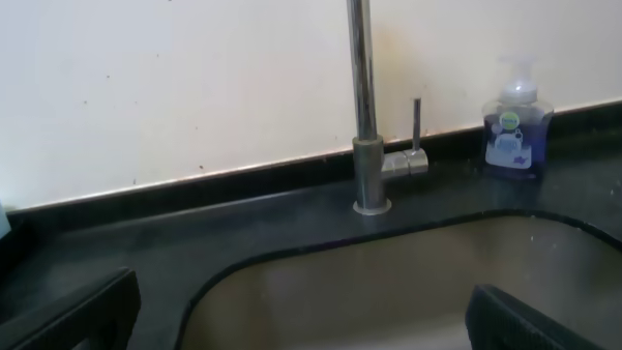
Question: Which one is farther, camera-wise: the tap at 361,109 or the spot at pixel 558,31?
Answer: The spot at pixel 558,31, by depth.

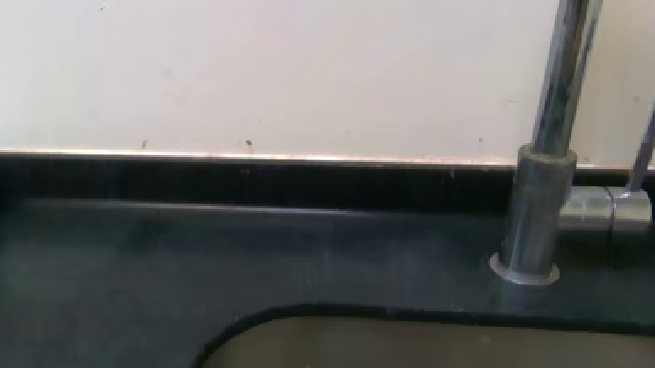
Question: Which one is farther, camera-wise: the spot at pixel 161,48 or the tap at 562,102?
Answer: The spot at pixel 161,48, by depth.

